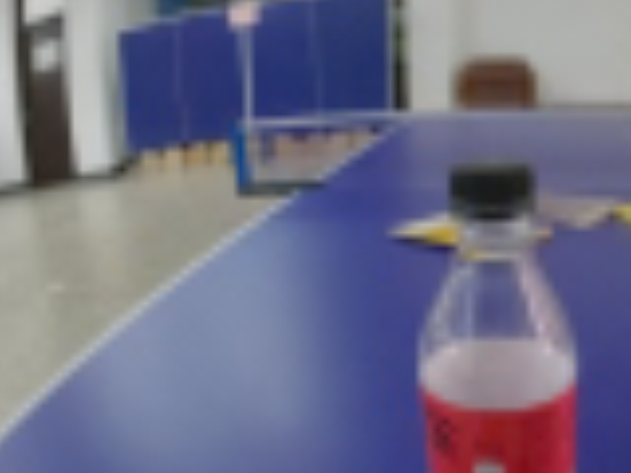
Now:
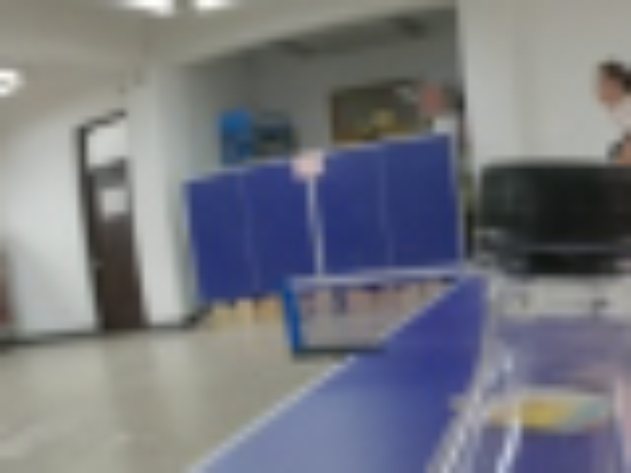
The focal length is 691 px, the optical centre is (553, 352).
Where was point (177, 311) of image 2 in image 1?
[105, 161]
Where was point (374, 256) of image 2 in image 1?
[303, 101]
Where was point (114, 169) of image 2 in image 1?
[49, 25]
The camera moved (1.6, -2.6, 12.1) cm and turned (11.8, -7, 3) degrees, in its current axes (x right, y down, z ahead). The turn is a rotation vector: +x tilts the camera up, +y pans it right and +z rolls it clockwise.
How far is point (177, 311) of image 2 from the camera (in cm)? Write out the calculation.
Same point in image 1: (105, 161)
Lens distortion: too large to triangulate
Depth by eye ≈ 699.3 cm
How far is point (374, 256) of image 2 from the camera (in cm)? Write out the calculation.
Same point in image 1: (303, 101)
Lens distortion: too large to triangulate
Depth by eye ≈ 654.9 cm
